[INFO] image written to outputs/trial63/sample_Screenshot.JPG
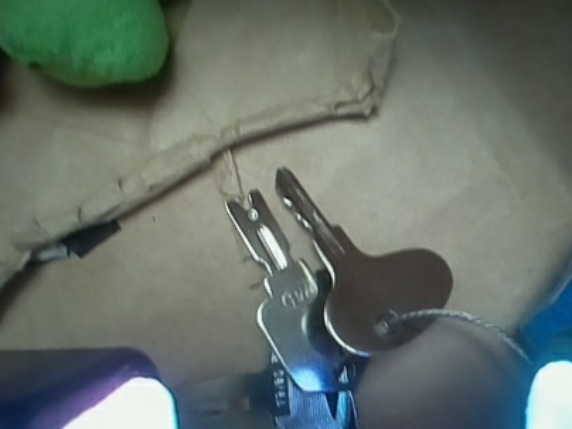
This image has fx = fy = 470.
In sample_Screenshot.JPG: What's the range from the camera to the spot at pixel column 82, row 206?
11.3 centimeters

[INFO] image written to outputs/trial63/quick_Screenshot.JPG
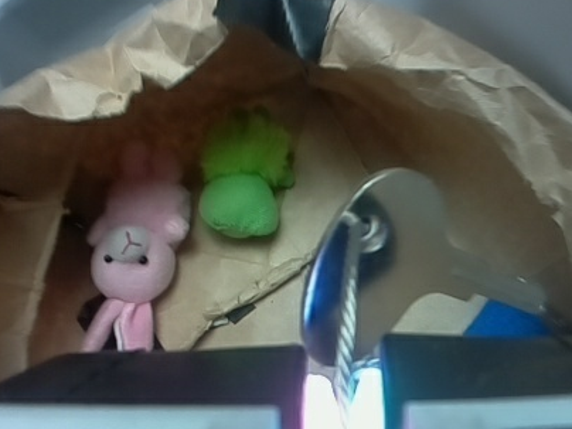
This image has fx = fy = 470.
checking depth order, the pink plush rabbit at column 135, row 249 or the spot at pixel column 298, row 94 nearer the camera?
the pink plush rabbit at column 135, row 249

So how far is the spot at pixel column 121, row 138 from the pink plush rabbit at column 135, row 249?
6.5 centimeters

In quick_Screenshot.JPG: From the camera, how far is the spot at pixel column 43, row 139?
18.9 centimeters

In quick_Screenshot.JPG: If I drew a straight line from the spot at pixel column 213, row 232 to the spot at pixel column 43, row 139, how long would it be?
9.2 centimeters

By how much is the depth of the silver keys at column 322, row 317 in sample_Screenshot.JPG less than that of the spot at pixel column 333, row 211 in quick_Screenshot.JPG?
12.7 centimeters

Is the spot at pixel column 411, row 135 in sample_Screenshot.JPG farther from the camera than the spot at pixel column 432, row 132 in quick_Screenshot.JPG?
nope

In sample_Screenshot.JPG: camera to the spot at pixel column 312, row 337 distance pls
11.0 centimeters

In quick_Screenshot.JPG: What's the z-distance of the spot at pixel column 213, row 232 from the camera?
24.8 centimeters

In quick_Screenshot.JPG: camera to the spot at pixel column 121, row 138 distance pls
24.3 centimeters

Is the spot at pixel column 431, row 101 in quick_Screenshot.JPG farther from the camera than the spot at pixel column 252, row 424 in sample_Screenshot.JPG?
yep

